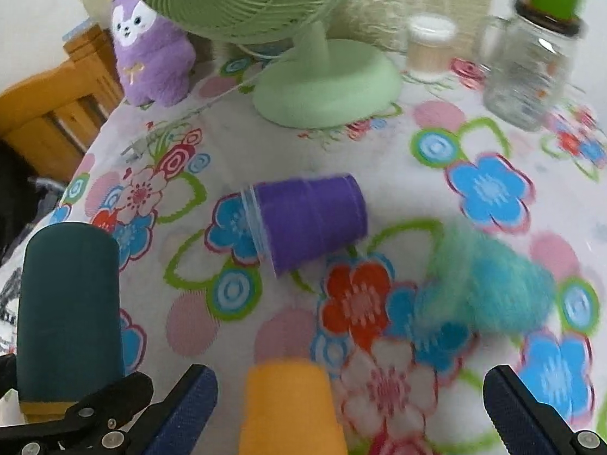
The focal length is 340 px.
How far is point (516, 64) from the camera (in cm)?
24.9
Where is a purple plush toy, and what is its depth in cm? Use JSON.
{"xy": [152, 55], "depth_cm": 30.5}
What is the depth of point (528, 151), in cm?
29.9
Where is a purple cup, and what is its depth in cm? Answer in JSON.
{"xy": [309, 221], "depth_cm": 21.8}
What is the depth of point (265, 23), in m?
0.194
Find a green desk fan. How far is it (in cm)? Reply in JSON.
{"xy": [320, 82], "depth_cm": 32.5}
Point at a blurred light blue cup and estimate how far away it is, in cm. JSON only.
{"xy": [489, 289], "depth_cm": 18.3}
